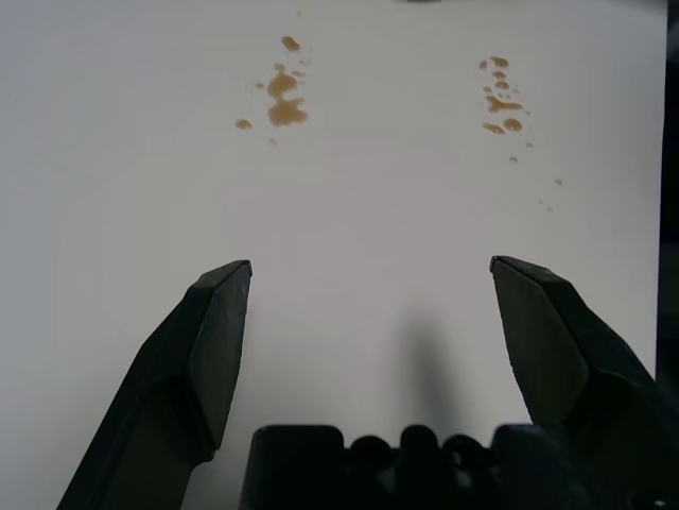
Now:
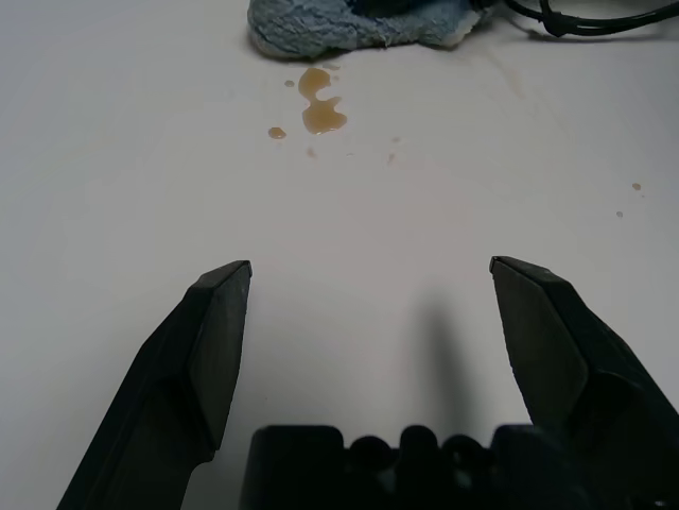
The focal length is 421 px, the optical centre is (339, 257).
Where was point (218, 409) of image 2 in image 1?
on the gripper
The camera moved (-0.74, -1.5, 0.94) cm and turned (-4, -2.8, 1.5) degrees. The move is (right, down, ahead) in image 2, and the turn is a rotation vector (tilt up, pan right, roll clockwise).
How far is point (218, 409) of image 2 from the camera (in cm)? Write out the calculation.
Same point in image 1: it moves with the camera, so can't triangulate
Depth by eye ≈ 9.0 cm
